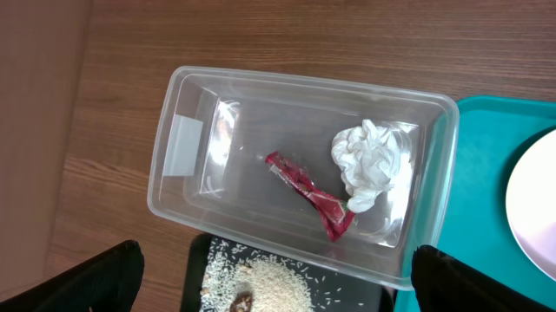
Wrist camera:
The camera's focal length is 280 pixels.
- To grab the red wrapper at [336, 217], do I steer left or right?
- Right.
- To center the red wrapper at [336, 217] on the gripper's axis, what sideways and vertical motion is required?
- Right by 7.2 centimetres, then down by 15.1 centimetres.
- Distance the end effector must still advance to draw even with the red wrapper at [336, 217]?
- 21.4 centimetres.
